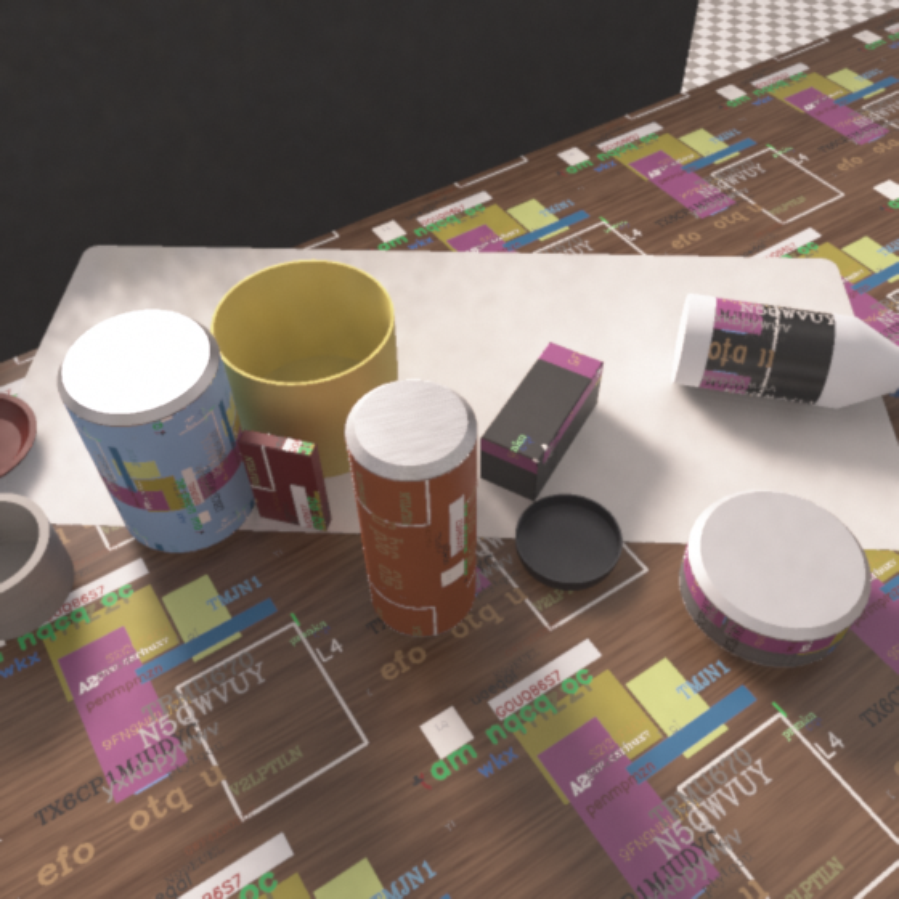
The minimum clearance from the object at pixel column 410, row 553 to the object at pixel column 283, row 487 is 3.8cm.
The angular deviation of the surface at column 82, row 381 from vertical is 90°.
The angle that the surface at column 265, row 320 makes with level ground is 89°.
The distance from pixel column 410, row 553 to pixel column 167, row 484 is 12.9cm.
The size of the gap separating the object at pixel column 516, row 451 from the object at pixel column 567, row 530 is 0.5cm.
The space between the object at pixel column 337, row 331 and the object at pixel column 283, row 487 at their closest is 2.0cm.
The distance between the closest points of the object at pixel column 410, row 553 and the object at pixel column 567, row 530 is 2.6cm.
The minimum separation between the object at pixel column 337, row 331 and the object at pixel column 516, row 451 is 5.6cm.
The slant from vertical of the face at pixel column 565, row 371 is 90°.
